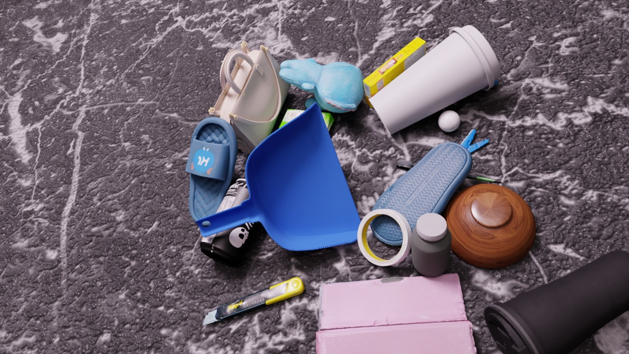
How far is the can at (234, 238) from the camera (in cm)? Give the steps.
Edges: (245, 181), (206, 255)
Actual size across the line of sight ≈ 15.4 cm
Size in the image = √((245 - 206)² + (255 - 181)²) = 84 px
Focal length ≈ 450 px
Distance from the camera = focal length · actual size / size in the image = 450 · 15.4 / 84 = 82.5 cm
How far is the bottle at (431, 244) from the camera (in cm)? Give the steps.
Edges: (431, 212), (431, 277)
Actual size across the line of sight ≈ 10.0 cm
Size in the image = 277 - 212 = 65 px
Distance from the camera = focal length · actual size / size in the image = 450 · 10.0 / 65 = 69.2 cm
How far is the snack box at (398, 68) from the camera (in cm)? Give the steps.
Edges: (423, 39), (365, 98)
Actual size across the line of sight ≈ 16.8 cm
Size in the image = √((423 - 365)² + (98 - 39)²) = 83 px
Distance from the camera = focal length · actual size / size in the image = 450 · 16.8 / 83 = 91.1 cm
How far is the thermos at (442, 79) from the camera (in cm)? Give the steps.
Edges: (372, 107), (491, 48)
Actual size across the line of sight ≈ 25.1 cm
Size in the image = √((491 - 372)² + (107 - 48)²) = 133 px
Distance from the camera = focal length · actual size / size in the image = 450 · 25.1 / 133 = 84.9 cm
